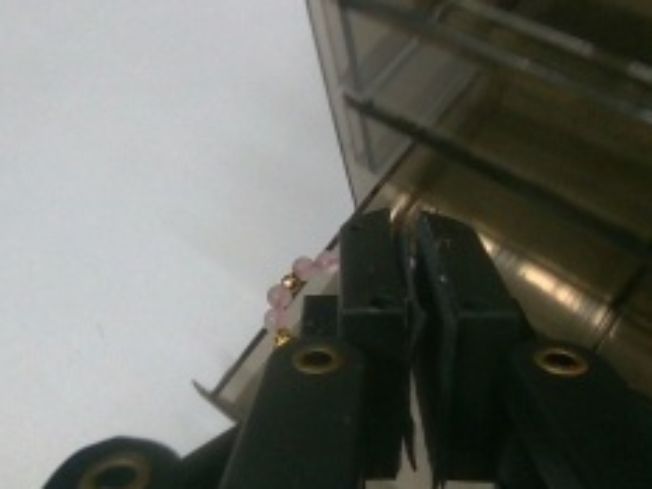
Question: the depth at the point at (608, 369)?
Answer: 7cm

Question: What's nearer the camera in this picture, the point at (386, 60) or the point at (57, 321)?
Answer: The point at (386, 60)

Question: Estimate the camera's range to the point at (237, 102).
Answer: 25cm

